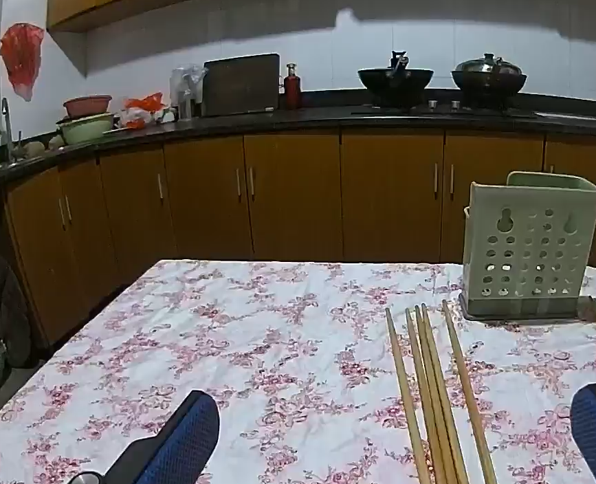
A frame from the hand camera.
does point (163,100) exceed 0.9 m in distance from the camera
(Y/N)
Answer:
Y.
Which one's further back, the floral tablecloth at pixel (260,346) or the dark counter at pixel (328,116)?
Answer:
The dark counter.
